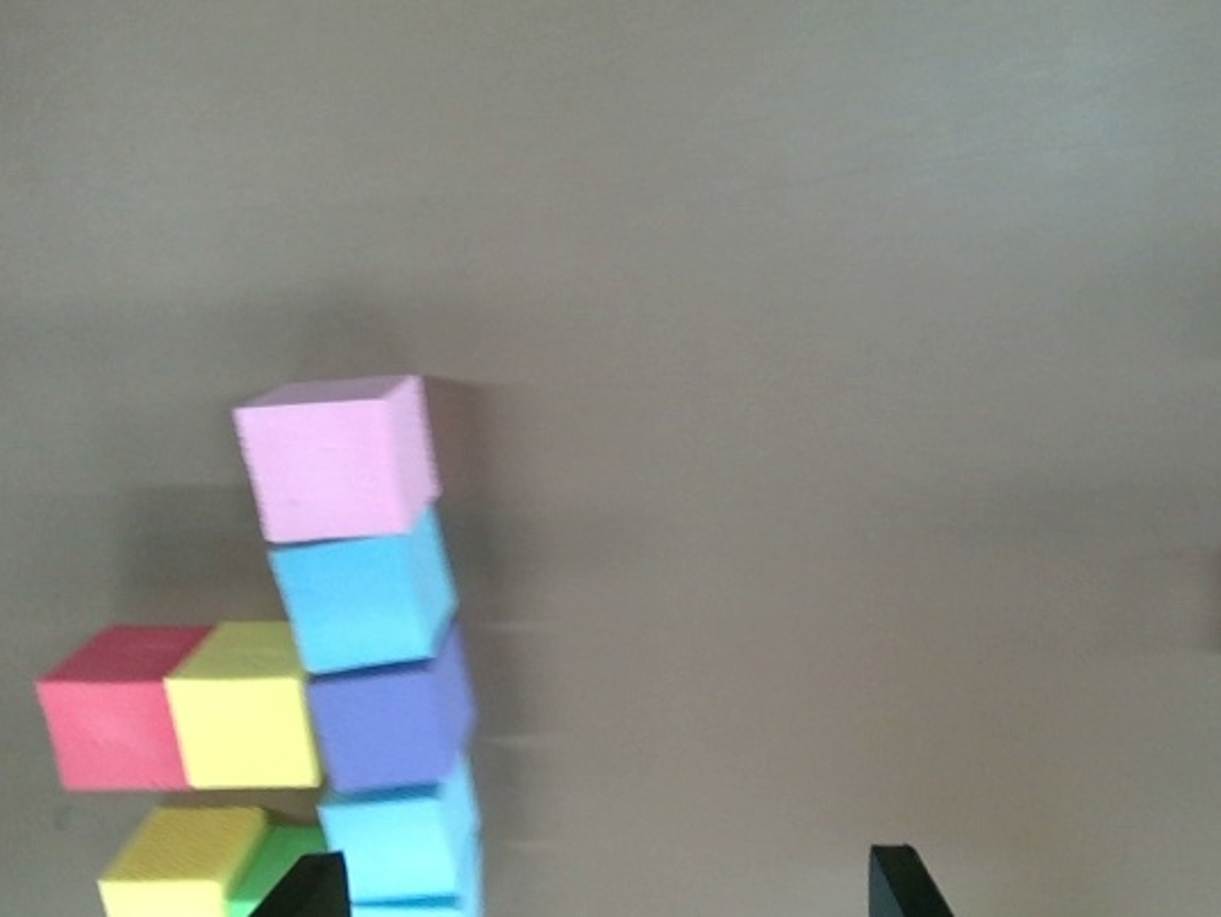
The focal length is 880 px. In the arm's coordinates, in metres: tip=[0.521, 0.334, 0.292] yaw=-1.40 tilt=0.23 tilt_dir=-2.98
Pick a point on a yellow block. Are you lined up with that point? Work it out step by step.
Yellow block: at (237, 697)
Where the gripper would land: (641, 462)
Gap right in the image ≈ -0.190 m
Gap up in the image ≈ -0.093 m
Image right, in the arm's axes = (cos(yaw), sin(yaw)) = (cos(-1.40), sin(-1.40)) = (0.170, -0.985)
Image up, in the arm's axes = (-sin(yaw), cos(yaw)) = (0.985, 0.170)
Move = gap right * image right + gap up * image up = -0.190 * (0.170, -0.985) + (-0.093) * (0.985, 0.170) = (-0.124, 0.171) m
Target = tip + move = (0.521, 0.334) + (-0.124, 0.171) = (0.397, 0.505) m
Length of the move = sqrt((-0.124)^2 + 0.171^2) = 0.211 m
Lined up (within 0.02 m)? 0.211 >= 0.02, so no
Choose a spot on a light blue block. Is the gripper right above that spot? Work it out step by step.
Light blue block: at (369, 601)
Where the gripper would land: (641, 462)
Gap right in the image ≈ -0.123 m
Gap up in the image ≈ -0.047 m
Image right, in the arm's axes = (cos(yaw), sin(yaw)) = (cos(-1.40), sin(-1.40)) = (0.170, -0.985)
Image up, in the arm's axes = (-sin(yaw), cos(yaw)) = (0.985, 0.170)
Move = gap right * image right + gap up * image up = -0.123 * (0.170, -0.985) + (-0.047) * (0.985, 0.170) = (-0.067, 0.113) m
Target = tip + move = (0.521, 0.334) + (-0.067, 0.113) = (0.454, 0.447) m
Length of the move = sqrt((-0.067)^2 + 0.113^2) = 0.131 m
Lined up (within 0.02 m)? 0.131 >= 0.02, so no
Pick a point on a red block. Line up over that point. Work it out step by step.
Red block: at (105, 704)
Where the gripper would land: (641, 462)
Gap right in the image ≈ -0.254 m
Gap up in the image ≈ -0.096 m
Image right, in the arm's axes = (cos(yaw), sin(yaw)) = (cos(-1.40), sin(-1.40)) = (0.170, -0.985)
Image up, in the arm's axes = (-sin(yaw), cos(yaw)) = (0.985, 0.170)
Move = gap right * image right + gap up * image up = -0.254 * (0.170, -0.985) + (-0.096) * (0.985, 0.170) = (-0.138, 0.234) m
Target = tip + move = (0.521, 0.334) + (-0.138, 0.234) = (0.383, 0.568) m
Length of the move = sqrt((-0.138)^2 + 0.234^2) = 0.272 m
Lined up before the move (within 0.02 m)? 0.272 >= 0.02, so no
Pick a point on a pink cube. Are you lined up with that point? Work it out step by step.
Pink cube: at (337, 449)
Where the gripper would land: (641, 462)
Gap right in the image ≈ -0.126 m
Gap up in the image ≈ 0.025 m
Image right, in the arm's axes = (cos(yaw), sin(yaw)) = (cos(-1.40), sin(-1.40)) = (0.170, -0.985)
Image up, in the arm's axes = (-sin(yaw), cos(yaw)) = (0.985, 0.170)
Move = gap right * image right + gap up * image up = -0.126 * (0.170, -0.985) + 0.025 * (0.985, 0.170) = (0.003, 0.128) m
Target = tip + move = (0.521, 0.334) + (0.003, 0.128) = (0.524, 0.462) m
Length of the move = sqrt(0.003^2 + 0.128^2) = 0.128 m
Lined up (within 0.02 m)? 0.128 >= 0.02, so no
